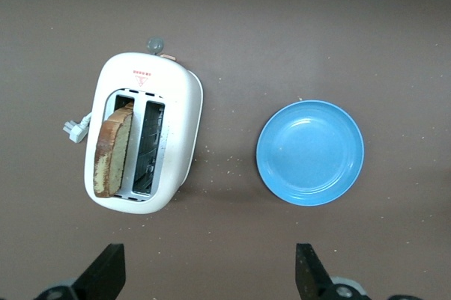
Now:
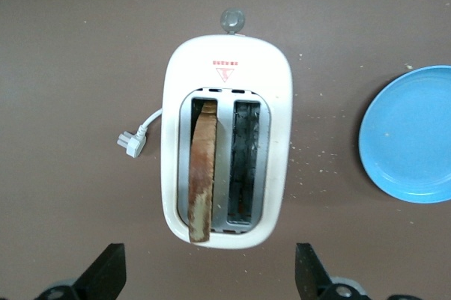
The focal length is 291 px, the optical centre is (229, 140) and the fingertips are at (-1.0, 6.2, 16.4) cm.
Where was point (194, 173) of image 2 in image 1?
[101, 141]
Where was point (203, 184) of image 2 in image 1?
[105, 149]
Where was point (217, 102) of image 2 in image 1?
[134, 100]
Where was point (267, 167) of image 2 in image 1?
[165, 151]
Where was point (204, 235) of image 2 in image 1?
[104, 189]
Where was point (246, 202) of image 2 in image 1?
[151, 180]
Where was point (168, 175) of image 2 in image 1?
[90, 150]
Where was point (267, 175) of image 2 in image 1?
[164, 157]
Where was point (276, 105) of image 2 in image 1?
[175, 107]
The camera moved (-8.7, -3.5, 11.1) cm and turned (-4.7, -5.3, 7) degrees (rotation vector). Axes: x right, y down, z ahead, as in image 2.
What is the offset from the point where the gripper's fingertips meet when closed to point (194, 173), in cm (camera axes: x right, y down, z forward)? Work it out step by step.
Same point in image 1: (101, 141)
Lens distortion: small
Without the rotation = (101, 141) rotated by (4.7, 5.3, -7) degrees = (131, 131)
Parallax in x = 131 - 194 = -63 px
Pixels from centre = 131 - 229 = -98 px
Depth = (focal length · move right - pixels from centre · move ahead) / parallax = (291 · (-8.7) - (-98) · 11.1) / (-63) = (-2531.7 - (-1087.8)) / (-63) = -1443.9 / (-63) = 22.9 cm
Right of the camera = (x - centre x) · depth / focal length = (194 - 229) · 22.9 / 291 = -2.8 cm
Down from the camera = (y - centre y) · depth / focal length = (173 - 140) · 22.9 / 291 = 2.6 cm
From the fingertips = (right, down, depth) - fingertips = (-2.8, 2.6, 22.9) - (-1.0, 6.2, 16.4) = (-1.8, -3.6, 6.5) cm
Would the fingertips close on that exact spot? no
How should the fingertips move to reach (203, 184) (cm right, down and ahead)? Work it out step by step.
Same point in image 1: (105, 149)
Lens distortion: small
Without the rotation = (105, 149) rotated by (4.7, 5.3, -7) degrees = (136, 138)
Parallax in x = 136 - 203 = -67 px
Pixels from centre = 136 - 229 = -93 px
Depth = (focal length · move right - pixels from centre · move ahead) / parallax = (291 · (-8.7) - (-93) · 11.1) / (-67) = (-2531.7 - (-1032.3)) / (-67) = -1499.4 / (-67) = 22.4 cm
Right of the camera = (x - centre x) · depth / focal length = (203 - 229) · 22.4 / 291 = -2.0 cm
Down from the camera = (y - centre y) · depth / focal length = (184 - 140) · 22.4 / 291 = 3.4 cm
From the fingertips = (right, down, depth) - fingertips = (-2.0, 3.4, 22.4) - (-1.0, 6.2, 16.4) = (-1.0, -2.8, 6.0) cm
Would the fingertips close on that exact spot? no
